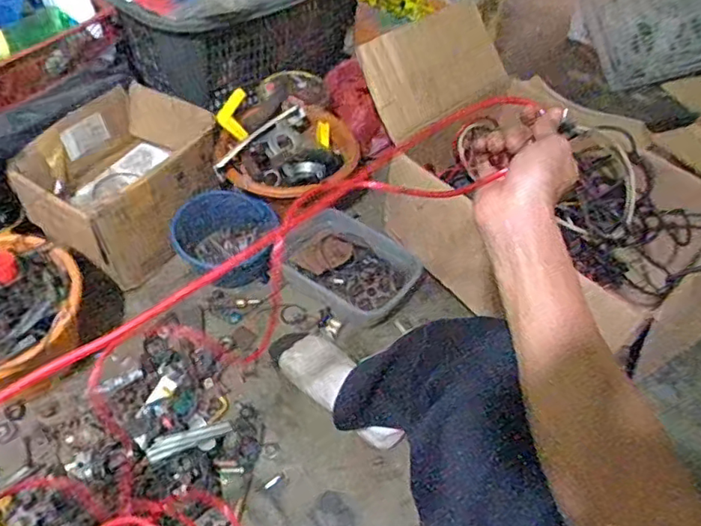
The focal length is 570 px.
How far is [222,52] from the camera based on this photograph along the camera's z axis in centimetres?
109.0

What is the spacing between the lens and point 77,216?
2.888 feet

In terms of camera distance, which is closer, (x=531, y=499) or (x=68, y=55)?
(x=531, y=499)

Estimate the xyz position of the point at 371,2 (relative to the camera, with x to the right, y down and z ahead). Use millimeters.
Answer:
(43, -547, 1191)

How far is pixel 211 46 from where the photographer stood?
42.03 inches

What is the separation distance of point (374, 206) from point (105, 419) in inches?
22.73

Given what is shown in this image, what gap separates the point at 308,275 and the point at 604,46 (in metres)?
1.169

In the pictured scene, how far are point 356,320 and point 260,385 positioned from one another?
0.194 metres

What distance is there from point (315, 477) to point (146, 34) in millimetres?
849

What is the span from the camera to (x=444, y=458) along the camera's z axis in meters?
0.482

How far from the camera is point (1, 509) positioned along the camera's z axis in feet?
2.497

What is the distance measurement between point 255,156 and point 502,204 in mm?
683

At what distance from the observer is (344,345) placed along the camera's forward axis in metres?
0.972

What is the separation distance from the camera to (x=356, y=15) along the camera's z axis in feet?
4.062

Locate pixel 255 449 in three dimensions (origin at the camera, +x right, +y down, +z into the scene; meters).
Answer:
(-0.141, 0.277, 0.842)

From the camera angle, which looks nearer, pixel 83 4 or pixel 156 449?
pixel 156 449

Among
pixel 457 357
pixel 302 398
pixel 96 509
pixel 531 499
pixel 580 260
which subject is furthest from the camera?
pixel 580 260

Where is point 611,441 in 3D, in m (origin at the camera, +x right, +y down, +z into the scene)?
(0.183, 0.125, 0.398)

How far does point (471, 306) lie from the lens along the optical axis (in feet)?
3.203

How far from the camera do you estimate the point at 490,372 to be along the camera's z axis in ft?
1.472

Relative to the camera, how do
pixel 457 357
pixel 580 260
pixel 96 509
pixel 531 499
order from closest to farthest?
1. pixel 531 499
2. pixel 457 357
3. pixel 96 509
4. pixel 580 260

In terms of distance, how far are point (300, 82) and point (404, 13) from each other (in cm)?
25.7

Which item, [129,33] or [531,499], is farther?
[129,33]
